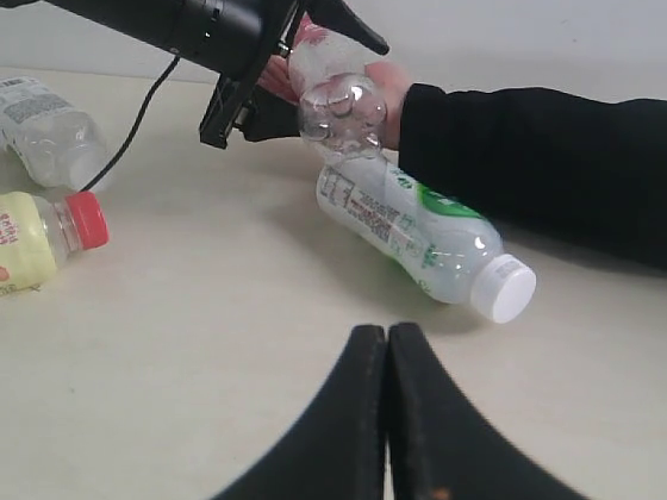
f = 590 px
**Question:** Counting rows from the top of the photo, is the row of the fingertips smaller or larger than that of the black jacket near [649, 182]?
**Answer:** The row number is larger for the fingertips.

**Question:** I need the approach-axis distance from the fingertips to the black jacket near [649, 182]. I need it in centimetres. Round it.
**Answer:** 28 cm from the fingertips.

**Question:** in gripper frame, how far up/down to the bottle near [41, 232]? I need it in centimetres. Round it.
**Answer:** The gripper's vertical error to the bottle near [41, 232], expressed in its own frame, is 8 cm down.

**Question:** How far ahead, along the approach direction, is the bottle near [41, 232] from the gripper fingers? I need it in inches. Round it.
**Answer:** Estimated 10 in.

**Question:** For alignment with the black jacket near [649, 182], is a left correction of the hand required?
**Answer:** No.

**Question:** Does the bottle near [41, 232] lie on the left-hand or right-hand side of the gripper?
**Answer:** Left, I think.

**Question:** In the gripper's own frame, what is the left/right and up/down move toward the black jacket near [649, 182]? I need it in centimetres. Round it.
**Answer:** It's 19 cm right and 5 cm down in the gripper's frame.

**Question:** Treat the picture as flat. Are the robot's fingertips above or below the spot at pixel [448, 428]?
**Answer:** In the picture, the robot's fingertips are above the spot at pixel [448, 428].

